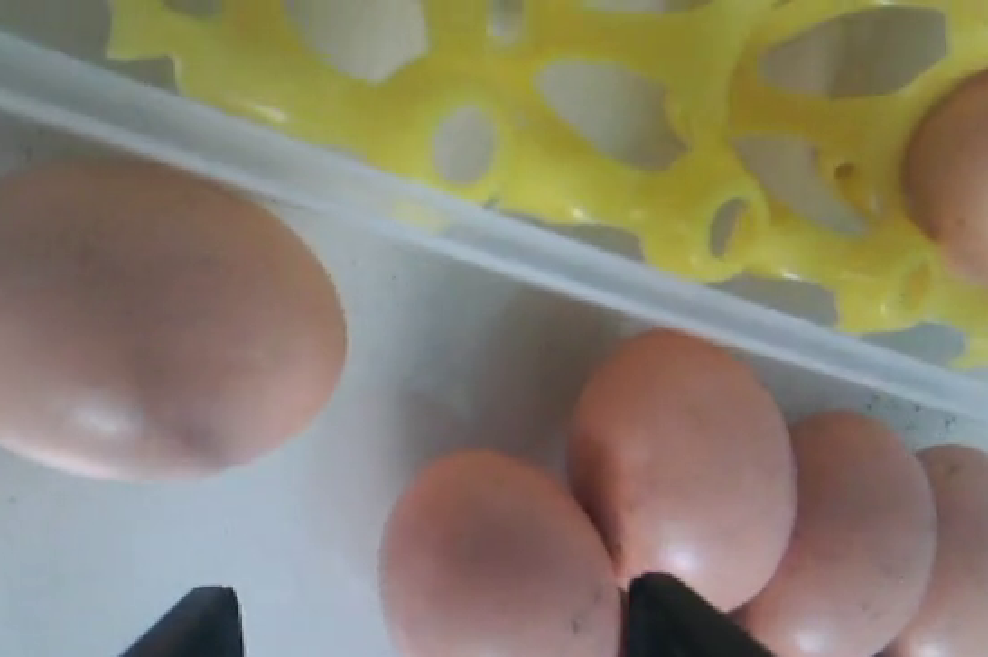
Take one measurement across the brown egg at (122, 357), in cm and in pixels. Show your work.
True size ≈ 4.1 cm
Edges: (122, 159), (122, 477)
Size in pixels = 477 - 159 = 318 px
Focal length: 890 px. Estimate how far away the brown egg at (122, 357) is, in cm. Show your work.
Distance from the camera = focal length * true size / size in pixels = 890 * 4.1 / 318 = 11.5 cm
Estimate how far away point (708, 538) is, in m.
0.16
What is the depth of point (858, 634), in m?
0.19
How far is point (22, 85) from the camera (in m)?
0.13
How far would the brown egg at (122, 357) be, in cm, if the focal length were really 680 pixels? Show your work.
Distance from the camera = focal length * true size / size in pixels = 680 * 4.1 / 318 = 8.8 cm
